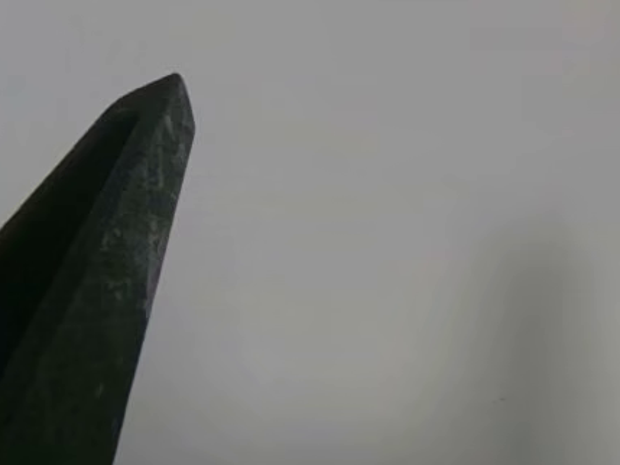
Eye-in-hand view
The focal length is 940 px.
Query: Range to point <32, 432>? I need it in mm.
Result: About 82 mm.
Query: For my depth test, please say which of point <87, 399> and point <442, 328> is the farther object.
Result: Point <442, 328>.
Query: How far from the camera would you say point <214, 289> is? I need it in mm.
Result: About 227 mm.
Query: Check whether point <70, 409> lies at a greater depth than point <226, 334>. True or false?
Result: False.
Query: Looking at this photo, what's the depth of point <593, 187>? I need it in mm.
Result: About 216 mm.
Query: Taking depth into account, what's the distance between point <214, 289> and point <70, 409>? I need it in mm.
Result: About 137 mm.
Query: Please compute the straight-line distance between point <226, 334> and point <87, 399>. I need it in mm.
Result: About 128 mm.
